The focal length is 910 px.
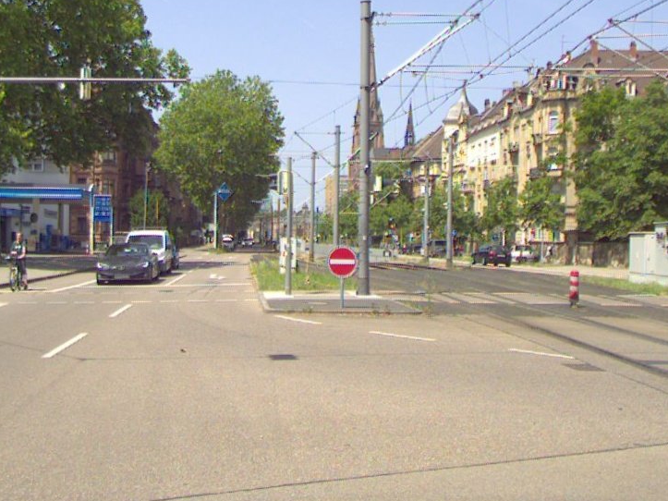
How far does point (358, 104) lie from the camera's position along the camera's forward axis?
948 inches

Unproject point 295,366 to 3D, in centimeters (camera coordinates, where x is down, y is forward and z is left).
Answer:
(130, 1058, 48)

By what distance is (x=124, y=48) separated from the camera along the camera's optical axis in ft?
159

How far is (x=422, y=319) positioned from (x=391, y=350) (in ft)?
14.7

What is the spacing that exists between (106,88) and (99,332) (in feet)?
115

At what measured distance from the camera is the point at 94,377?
9.72 metres

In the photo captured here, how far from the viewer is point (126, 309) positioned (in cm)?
1785

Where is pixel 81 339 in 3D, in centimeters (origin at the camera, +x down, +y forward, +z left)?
(126, 1314, 374)

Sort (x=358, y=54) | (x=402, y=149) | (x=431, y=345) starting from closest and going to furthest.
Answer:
(x=431, y=345) < (x=358, y=54) < (x=402, y=149)

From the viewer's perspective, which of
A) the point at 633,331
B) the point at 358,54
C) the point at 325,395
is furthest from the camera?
the point at 358,54

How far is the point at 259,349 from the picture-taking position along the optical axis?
12000 mm

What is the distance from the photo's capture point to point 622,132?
65.2 metres

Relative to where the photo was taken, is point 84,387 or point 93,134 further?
point 93,134

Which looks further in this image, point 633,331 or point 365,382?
point 633,331

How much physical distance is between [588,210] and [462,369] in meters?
58.7

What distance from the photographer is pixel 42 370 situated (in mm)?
10267

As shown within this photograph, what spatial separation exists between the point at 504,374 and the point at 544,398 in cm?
135

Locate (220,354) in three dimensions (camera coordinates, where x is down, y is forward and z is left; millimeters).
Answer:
(1280, 11592, 1478)

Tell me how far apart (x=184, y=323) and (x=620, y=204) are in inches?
2063

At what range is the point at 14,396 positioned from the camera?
856 centimetres

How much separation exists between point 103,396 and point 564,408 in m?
4.28

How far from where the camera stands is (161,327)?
48.3 ft

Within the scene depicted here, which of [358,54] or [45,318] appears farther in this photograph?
[358,54]
